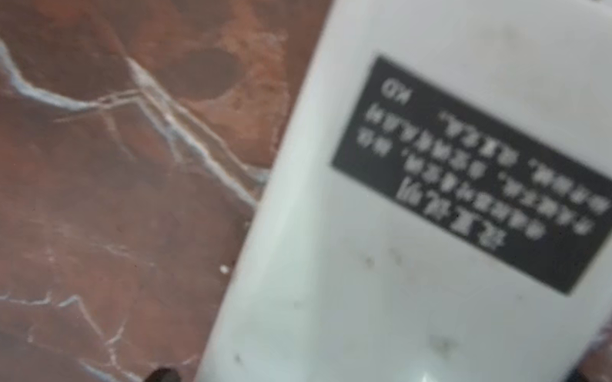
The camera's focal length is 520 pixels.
**Give me the depth of the point at x=113, y=174.**
approximately 11.2 centimeters

**What's the length of the vector from the point at x=212, y=151 to the point at x=113, y=174?**
approximately 2.4 centimeters

**depth check: the point at x=61, y=208 vs the point at x=259, y=287, which is farther**
the point at x=61, y=208

**Find the distance between the point at x=534, y=326 and the camera.**
approximately 7.4 centimeters

**What's the depth to the point at x=212, y=151?**
approximately 10.1 centimeters

**Could you work out the distance between the point at x=360, y=253 and the point at x=234, y=379?**
approximately 3.4 centimeters

**Let me know the depth of the point at x=234, y=379.**
approximately 9.6 centimeters

**From the point at x=259, y=287, how far is the point at x=61, y=208?**
approximately 5.7 centimeters

